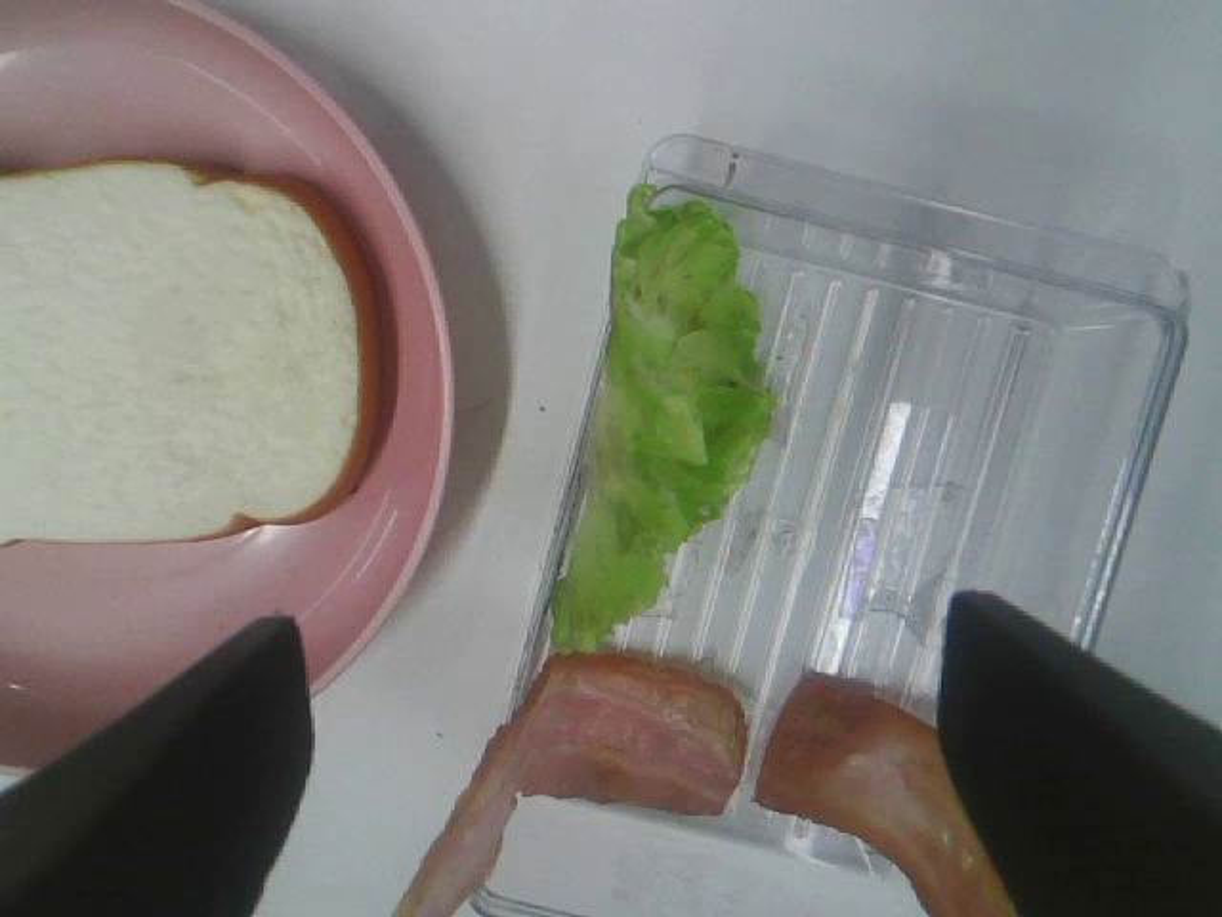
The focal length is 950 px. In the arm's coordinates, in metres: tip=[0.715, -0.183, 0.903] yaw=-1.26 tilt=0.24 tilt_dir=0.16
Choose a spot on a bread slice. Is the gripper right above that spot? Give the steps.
Bread slice: pixel (188, 373)
Going straight down, the gripper lands at: (585, 508)
Error right in the picture ≈ -0.101 m
Error up in the picture ≈ 0.027 m
Picture right, in the arm's axes = (cos(yaw), sin(yaw)) = (cos(-1.26), sin(-1.26)) = (0.306, -0.952)
Picture up, in the arm's axes = (-sin(yaw), cos(yaw)) = (0.952, 0.306)
Move = error right × picture right + error up × picture up = -0.101 × (0.306, -0.952) + 0.027 × (0.952, 0.306) = (-0.005, 0.104) m
New position = tip + move = (0.715, -0.183) + (-0.005, 0.104) = (0.710, -0.079) m
Length of the move = √((-0.005)² + 0.104²) = 0.104 m
Lined up (within 0.02 m)? 0.104 ≥ 0.02, so no
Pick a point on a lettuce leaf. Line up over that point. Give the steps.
Lettuce leaf: pixel (684, 405)
Going straight down, the gripper lands at: (585, 508)
Error right in the picture ≈ 0.018 m
Error up in the picture ≈ 0.027 m
Picture right, in the arm's axes = (cos(yaw), sin(yaw)) = (cos(-1.26), sin(-1.26)) = (0.306, -0.952)
Picture up, in the arm's axes = (-sin(yaw), cos(yaw)) = (0.952, 0.306)
Move = error right × picture right + error up × picture up = 0.018 × (0.306, -0.952) + 0.027 × (0.952, 0.306) = (0.031, -0.009) m
New position = tip + move = (0.715, -0.183) + (0.031, -0.009) = (0.746, -0.192) m
Length of the move = √(0.031² + (-0.009)²) = 0.032 m
Lined up before the move (within 0.02 m)? 0.032 ≥ 0.02, so no
